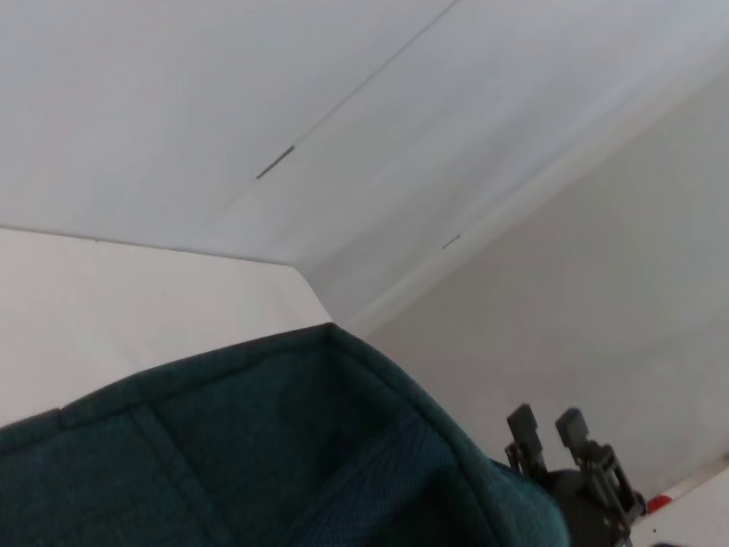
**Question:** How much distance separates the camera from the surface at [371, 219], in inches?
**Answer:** 36in from the camera.

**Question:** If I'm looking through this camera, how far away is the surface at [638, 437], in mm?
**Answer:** I'd estimate 1630mm.

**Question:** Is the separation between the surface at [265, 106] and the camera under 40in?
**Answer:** yes

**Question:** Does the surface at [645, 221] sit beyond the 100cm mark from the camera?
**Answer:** yes

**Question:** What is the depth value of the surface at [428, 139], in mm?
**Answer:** It's 768mm away.

